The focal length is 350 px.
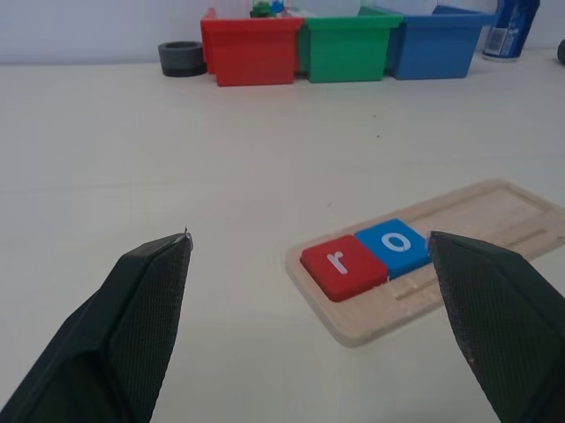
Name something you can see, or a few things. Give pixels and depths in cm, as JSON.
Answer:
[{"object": "tray", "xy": [504, 217], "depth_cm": 20.7}]

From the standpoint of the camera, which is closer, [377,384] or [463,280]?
[463,280]

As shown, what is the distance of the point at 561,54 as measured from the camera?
579 millimetres

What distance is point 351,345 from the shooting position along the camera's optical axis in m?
0.14

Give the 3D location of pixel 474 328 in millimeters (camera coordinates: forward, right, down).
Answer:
(80, 45, 27)

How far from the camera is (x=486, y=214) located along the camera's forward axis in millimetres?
211

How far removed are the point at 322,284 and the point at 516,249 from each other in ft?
0.36

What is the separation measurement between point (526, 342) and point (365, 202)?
0.537 feet

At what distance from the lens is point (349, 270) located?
6.49 inches

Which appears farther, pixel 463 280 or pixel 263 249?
pixel 263 249

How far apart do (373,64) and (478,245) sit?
1.466 ft

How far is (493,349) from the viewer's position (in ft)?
0.24

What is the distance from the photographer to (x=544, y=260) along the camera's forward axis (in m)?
0.18

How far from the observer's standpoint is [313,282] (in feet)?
0.55

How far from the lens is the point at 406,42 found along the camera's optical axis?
1.494 feet

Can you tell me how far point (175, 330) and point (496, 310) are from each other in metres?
0.07

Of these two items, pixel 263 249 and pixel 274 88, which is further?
pixel 274 88

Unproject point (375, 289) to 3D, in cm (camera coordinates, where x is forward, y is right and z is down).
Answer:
(16.0, 4.3, 3.5)
